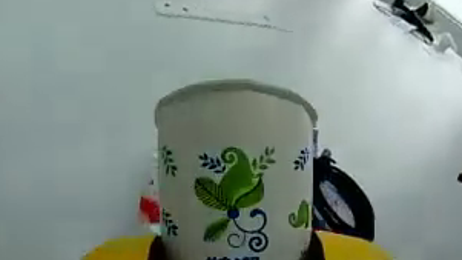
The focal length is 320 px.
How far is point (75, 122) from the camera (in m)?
0.282
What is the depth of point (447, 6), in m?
2.174
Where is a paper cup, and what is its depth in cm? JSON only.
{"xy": [235, 139], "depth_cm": 10.2}
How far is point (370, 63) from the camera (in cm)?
73.6
